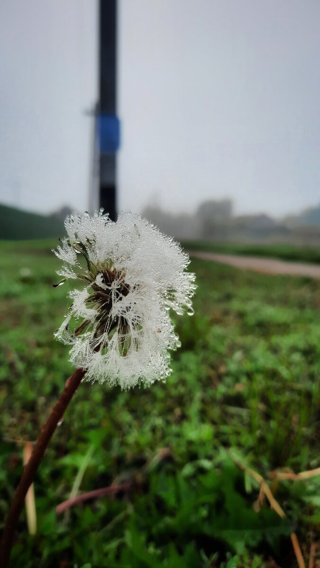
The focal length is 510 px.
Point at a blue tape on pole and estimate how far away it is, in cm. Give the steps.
Location: (109, 133)
Edges: (108, 114), (110, 153)
Apparent size = √((110 - 108)² + (153 - 114)²) = 39 px
Physical size ≈ 38.0 cm
Depth = focal length × physical size / apparent size = 510 × 38.0 / 39 = 496.9 cm
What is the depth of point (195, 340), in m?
3.954
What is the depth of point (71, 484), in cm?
240.5
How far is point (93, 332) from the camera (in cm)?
129.2
